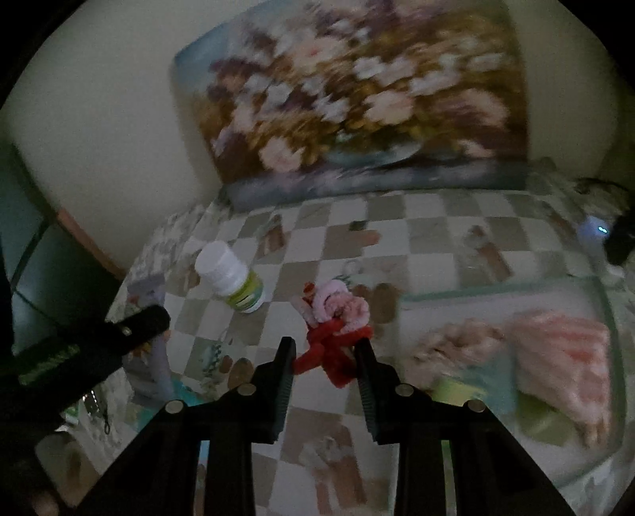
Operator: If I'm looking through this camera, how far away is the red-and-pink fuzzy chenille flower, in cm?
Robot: Depth: 12 centimetres.
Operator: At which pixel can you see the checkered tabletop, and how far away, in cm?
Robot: <429, 234>, 31 centimetres
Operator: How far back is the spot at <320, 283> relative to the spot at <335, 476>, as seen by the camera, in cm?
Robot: The spot at <320, 283> is farther by 14 centimetres.
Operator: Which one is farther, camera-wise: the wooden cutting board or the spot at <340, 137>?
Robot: I can't see the wooden cutting board here.
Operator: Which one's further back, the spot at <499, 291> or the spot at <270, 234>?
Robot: The spot at <270, 234> is further away.
